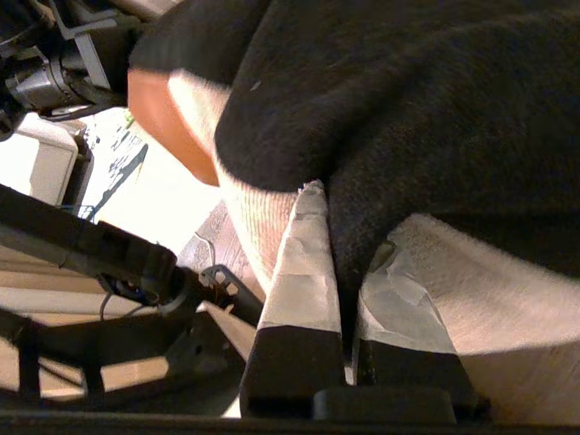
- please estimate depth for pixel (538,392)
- About 0.664 m.
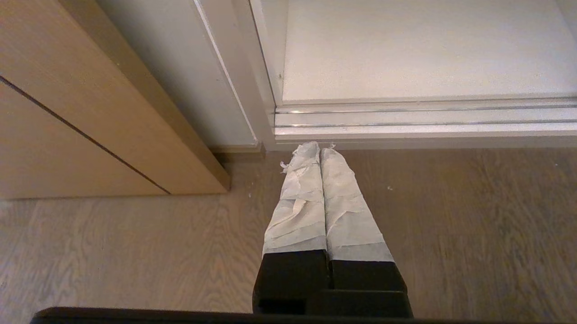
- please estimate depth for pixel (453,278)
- About 0.603 m.
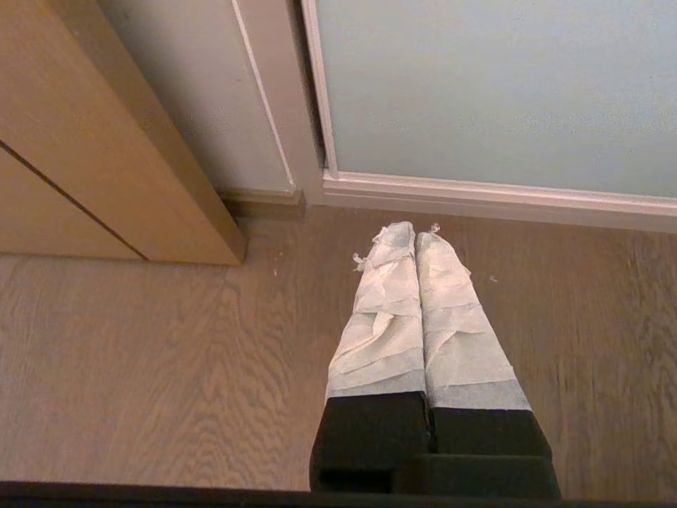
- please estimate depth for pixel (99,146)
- About 0.434 m.
